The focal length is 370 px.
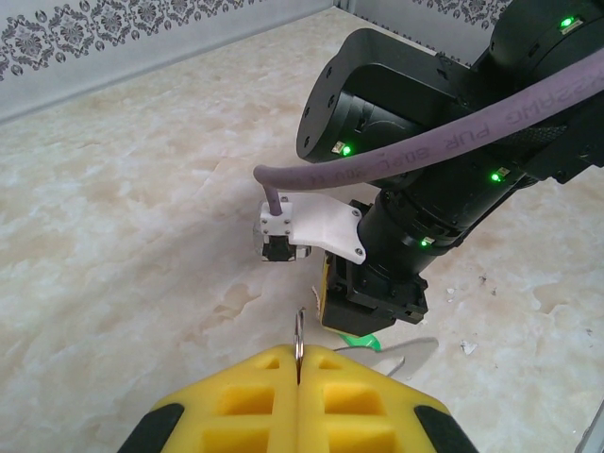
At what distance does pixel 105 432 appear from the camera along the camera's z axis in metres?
0.278

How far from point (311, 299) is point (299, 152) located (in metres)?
0.186

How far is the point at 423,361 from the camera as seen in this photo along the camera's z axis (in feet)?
1.053

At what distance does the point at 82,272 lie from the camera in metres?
0.365

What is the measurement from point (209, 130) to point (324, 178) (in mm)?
412

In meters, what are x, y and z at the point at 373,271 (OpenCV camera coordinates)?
(0.051, 0.027, 0.245)

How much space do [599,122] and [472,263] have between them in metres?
0.266

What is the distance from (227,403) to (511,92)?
0.182m

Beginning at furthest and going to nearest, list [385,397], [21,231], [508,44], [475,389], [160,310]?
[21,231] → [160,310] → [475,389] → [508,44] → [385,397]

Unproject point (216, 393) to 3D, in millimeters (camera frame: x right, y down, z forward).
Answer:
(-15, 31, 69)

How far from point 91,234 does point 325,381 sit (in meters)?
0.393

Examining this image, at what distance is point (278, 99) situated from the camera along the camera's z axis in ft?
1.861

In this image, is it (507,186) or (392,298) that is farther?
(392,298)

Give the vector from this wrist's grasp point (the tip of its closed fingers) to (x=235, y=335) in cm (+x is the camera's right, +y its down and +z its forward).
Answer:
(-5.4, 6.0, 23.7)

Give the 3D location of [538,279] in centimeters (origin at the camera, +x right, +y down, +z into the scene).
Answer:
(25.0, 5.2, 37.8)

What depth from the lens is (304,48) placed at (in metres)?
0.674

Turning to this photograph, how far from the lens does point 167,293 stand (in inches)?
13.94

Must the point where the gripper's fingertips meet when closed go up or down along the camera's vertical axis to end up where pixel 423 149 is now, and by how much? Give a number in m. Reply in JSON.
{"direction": "up", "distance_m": 0.060}

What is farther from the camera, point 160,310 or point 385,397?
point 160,310

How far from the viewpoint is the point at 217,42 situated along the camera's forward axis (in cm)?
68.2

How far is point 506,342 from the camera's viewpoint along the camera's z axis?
1.097 ft

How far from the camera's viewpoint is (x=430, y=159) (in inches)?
4.85

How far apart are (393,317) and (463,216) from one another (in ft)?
0.307

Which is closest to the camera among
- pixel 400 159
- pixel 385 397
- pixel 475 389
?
pixel 385 397

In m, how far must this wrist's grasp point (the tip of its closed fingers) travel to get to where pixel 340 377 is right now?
0.021

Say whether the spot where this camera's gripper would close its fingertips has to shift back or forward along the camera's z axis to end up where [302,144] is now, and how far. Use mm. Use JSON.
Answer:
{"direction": "forward", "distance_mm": 110}

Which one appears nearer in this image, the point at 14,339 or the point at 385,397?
the point at 385,397
